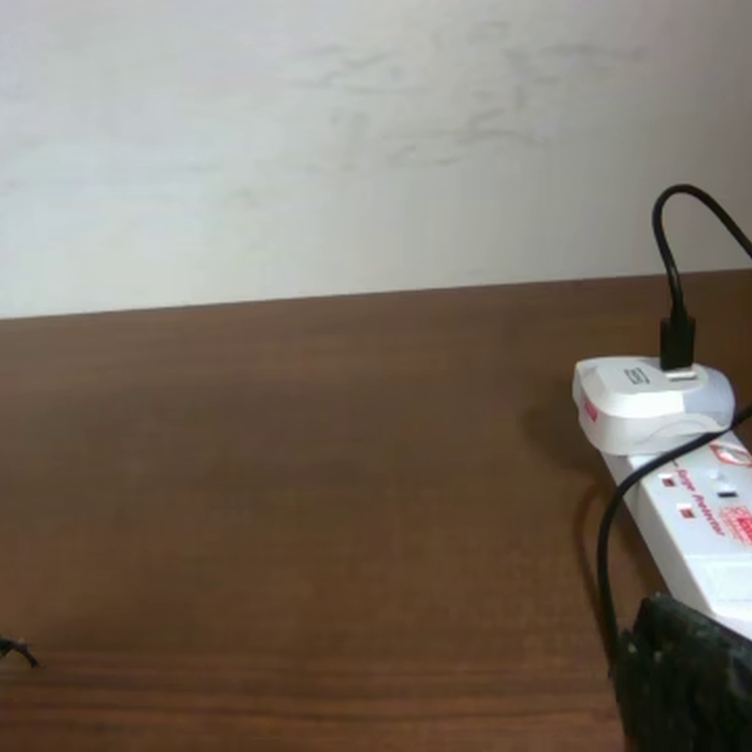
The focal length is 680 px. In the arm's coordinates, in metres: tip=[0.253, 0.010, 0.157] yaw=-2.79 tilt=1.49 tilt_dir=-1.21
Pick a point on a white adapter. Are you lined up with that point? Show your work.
White adapter: pixel (652, 408)
Spot straight below the gripper: below the image
Error right in the image ≈ 0.158 m
Error up in the image ≈ 0.218 m
Image right, in the arm's axes = (cos(yaw), sin(yaw)) = (cos(-2.79), sin(-2.79)) = (-0.939, -0.344)
Image up, in the arm's axes = (-sin(yaw), cos(yaw)) = (0.344, -0.939)
Move = error right × image right + error up × image up = 0.158 × (-0.939, -0.344) + 0.218 × (0.344, -0.939) = (-0.073, -0.259) m
New position = tip + move = (0.253, 0.010) + (-0.073, -0.259) = (0.180, -0.249) m
Distance to move = √((-0.073)² + (-0.259)²) = 0.269 m
Lined up (within 0.02 m)? 0.269 ≥ 0.02, so no
